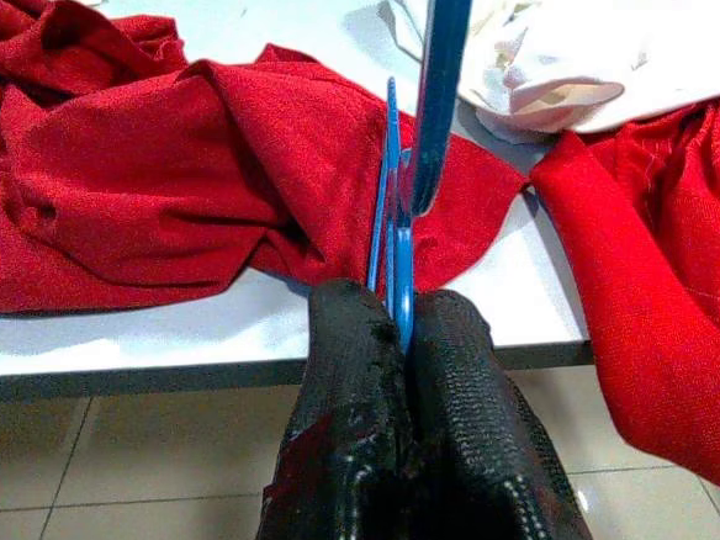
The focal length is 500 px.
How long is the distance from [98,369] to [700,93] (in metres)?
0.314

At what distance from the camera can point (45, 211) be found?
0.191 metres

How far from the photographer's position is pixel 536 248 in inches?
9.23

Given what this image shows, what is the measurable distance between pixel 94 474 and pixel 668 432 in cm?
93.7

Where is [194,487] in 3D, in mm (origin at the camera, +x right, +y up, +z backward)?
(-282, -370, -847)

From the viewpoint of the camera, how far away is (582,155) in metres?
0.251

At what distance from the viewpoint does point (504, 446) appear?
57mm

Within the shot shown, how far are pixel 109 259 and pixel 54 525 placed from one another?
2.778ft

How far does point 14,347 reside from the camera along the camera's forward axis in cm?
18.8

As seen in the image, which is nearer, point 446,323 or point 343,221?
point 446,323

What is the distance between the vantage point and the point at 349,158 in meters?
0.207

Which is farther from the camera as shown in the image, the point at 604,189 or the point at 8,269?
the point at 604,189

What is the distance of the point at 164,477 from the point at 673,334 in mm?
879

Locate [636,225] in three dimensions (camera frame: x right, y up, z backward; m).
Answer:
(0.118, 0.019, -0.213)

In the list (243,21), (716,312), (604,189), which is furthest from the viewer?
(243,21)

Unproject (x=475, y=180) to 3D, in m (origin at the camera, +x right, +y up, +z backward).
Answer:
(0.059, 0.046, -0.258)

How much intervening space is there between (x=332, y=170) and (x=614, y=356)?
12.6 cm

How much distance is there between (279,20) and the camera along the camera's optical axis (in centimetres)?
47.0

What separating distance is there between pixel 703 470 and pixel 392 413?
0.534 ft

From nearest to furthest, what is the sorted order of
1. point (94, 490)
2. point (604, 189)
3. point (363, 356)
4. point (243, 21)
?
point (363, 356) < point (604, 189) < point (243, 21) < point (94, 490)

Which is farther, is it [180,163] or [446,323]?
[180,163]

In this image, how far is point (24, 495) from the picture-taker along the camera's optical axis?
83.5cm

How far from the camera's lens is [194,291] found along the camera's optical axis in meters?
0.205
